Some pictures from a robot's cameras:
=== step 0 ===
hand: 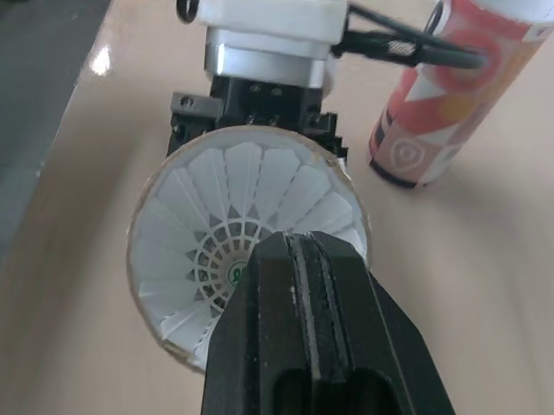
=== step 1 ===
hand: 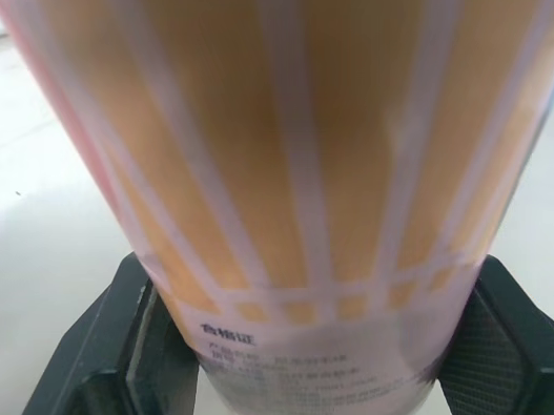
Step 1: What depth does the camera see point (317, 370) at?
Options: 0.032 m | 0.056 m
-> 0.056 m
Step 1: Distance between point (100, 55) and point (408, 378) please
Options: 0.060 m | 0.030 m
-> 0.060 m
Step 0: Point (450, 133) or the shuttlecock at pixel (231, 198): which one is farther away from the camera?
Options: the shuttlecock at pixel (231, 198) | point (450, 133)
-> point (450, 133)
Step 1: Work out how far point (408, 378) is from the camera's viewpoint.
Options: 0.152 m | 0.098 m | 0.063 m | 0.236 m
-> 0.063 m
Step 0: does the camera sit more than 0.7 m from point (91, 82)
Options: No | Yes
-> No
